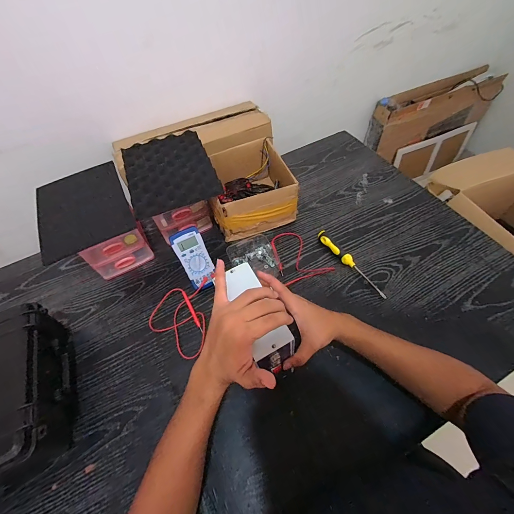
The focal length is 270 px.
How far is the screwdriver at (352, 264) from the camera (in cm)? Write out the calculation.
Opposite edges: (318, 234), (386, 296)
True size parallel to the image plane ≈ 21.9 cm
Apparent size = √((386 − 318)² + (296 − 234)²) = 92 px
Distance from the camera = focal length × true size ÷ apparent size = 270 × 21.9 ÷ 92 = 64.3 cm
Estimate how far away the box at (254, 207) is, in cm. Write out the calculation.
Opposite edges: (210, 207), (296, 179)
True size parallel to the image plane ≈ 24.4 cm
Apparent size = √((296 − 210)² + (207 − 179)²) = 90 px
Distance from the camera = focal length × true size ÷ apparent size = 270 × 24.4 ÷ 90 = 73.2 cm
